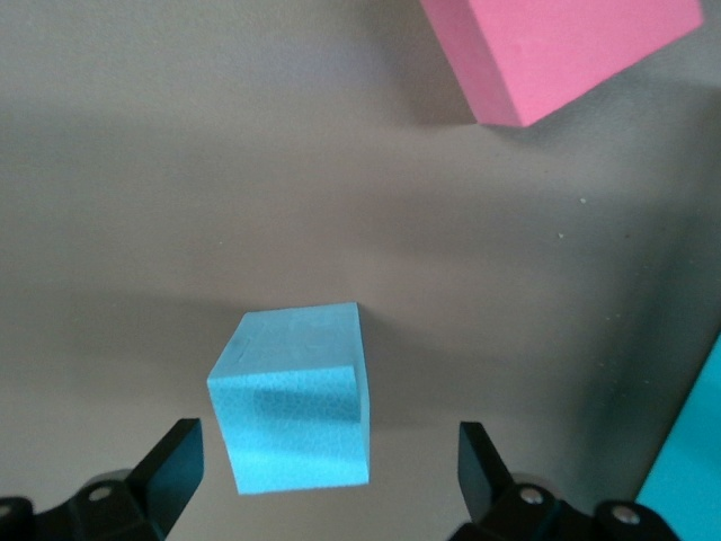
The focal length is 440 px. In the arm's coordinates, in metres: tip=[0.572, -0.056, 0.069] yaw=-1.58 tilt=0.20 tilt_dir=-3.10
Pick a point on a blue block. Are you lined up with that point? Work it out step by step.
Blue block: pixel (682, 487)
Spot straight below the gripper: (335, 415)
Offset right in the picture ≈ 0.185 m
Offset up in the picture ≈ -0.080 m
Picture right, in the arm's axes = (cos(yaw), sin(yaw)) = (cos(-1.58), sin(-1.58)) = (-0.009, -1.000)
Picture up, in the arm's axes = (-sin(yaw), cos(yaw)) = (1.000, -0.009)
Move = offset right · picture right + offset up · picture up = 0.185 · (-0.009, -1.000) + (-0.080) · (1.000, -0.009) = (-0.082, -0.184) m
New position = tip + move = (0.572, -0.056) + (-0.082, -0.184) = (0.490, -0.240) m
Distance to move = √((-0.082)² + (-0.184)²) = 0.201 m
Lined up (within 0.02 m)? 0.201 ≥ 0.02, so no
